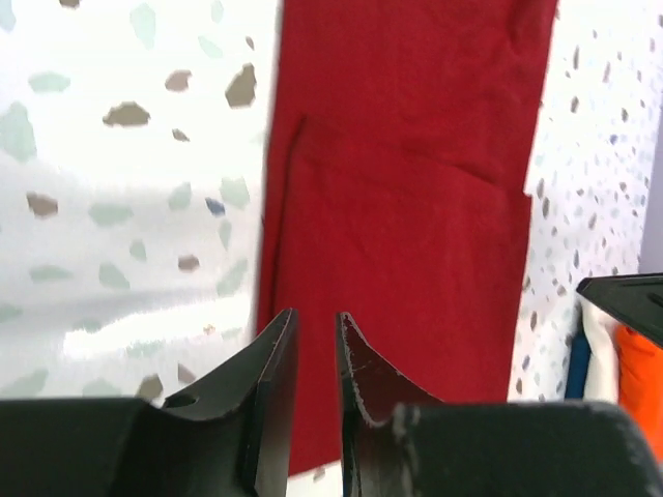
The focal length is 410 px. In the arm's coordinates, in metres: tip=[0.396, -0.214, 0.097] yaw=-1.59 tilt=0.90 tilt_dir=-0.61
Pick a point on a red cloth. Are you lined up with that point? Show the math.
Red cloth: at (397, 206)
Spot straight below the gripper: (229, 279)
Gap right in the picture ≈ 0.114 m
Gap up in the picture ≈ 0.038 m
Picture right, in the arm's axes = (cos(yaw), sin(yaw)) = (cos(-1.59), sin(-1.59)) = (-0.019, -1.000)
Picture up, in the arm's axes = (-sin(yaw), cos(yaw)) = (1.000, -0.019)
Move = gap right × picture right + gap up × picture up = 0.114 × (-0.019, -1.000) + 0.038 × (1.000, -0.019) = (0.036, -0.115) m
New position = tip + move = (0.396, -0.214) + (0.036, -0.115) = (0.432, -0.329) m
Distance to move = √(0.036² + (-0.115)²) = 0.121 m
Lined up (within 0.02 m)? 0.121 ≥ 0.02, so no
